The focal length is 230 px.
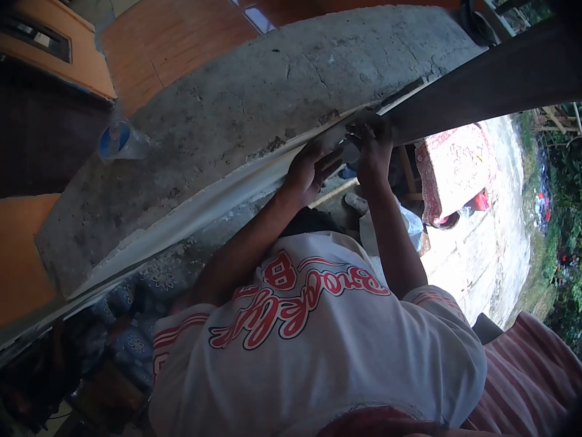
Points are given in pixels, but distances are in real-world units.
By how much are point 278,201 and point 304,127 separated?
0.466 feet

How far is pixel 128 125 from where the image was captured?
259 millimetres

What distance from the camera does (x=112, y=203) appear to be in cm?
33.6

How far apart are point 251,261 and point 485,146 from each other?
6.041ft

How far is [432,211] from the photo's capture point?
1.121 metres

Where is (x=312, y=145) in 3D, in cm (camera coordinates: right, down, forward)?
(4.5, -14.9, 44.0)

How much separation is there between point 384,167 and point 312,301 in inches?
10.10

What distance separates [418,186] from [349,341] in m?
1.377

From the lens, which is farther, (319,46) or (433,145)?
(433,145)

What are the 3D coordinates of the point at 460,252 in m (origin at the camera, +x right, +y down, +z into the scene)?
(1.638, 0.312, 1.685)

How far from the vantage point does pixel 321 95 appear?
343mm

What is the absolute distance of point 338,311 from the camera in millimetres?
229

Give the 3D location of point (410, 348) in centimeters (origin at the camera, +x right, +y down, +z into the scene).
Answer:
(12.6, 13.3, 17.9)

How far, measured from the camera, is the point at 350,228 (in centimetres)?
149.0

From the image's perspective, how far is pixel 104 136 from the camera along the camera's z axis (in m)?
0.251

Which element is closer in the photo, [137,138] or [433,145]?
[137,138]

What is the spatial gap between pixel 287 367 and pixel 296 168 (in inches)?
13.25

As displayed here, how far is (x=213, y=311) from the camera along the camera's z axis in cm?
30.1

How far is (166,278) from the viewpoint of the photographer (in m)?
1.483

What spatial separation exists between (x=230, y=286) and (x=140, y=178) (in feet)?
0.844
